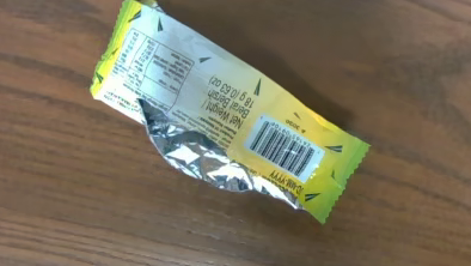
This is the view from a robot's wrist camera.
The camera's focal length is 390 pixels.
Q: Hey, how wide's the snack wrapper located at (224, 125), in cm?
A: Looks like 6 cm.
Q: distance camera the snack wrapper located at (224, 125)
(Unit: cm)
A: 17 cm, roughly.
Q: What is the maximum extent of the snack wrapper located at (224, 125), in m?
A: Maybe 0.13 m.
